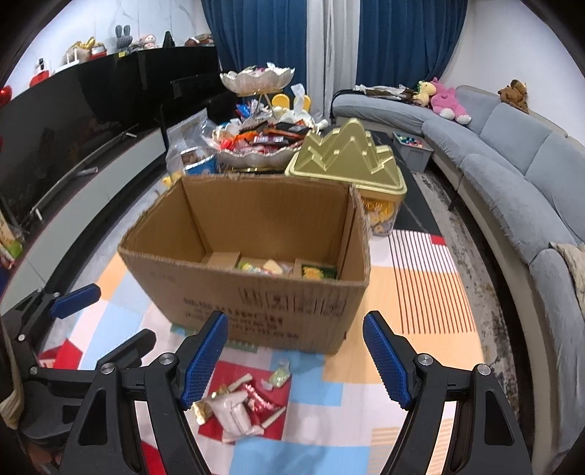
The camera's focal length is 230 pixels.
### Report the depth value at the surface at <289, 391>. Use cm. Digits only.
22.3

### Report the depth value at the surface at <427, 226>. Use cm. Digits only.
41.8

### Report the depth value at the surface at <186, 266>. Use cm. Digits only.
15.6

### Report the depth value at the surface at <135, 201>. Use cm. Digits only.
126.7

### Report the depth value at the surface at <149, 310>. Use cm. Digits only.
29.0

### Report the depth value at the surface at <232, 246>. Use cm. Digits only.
34.1

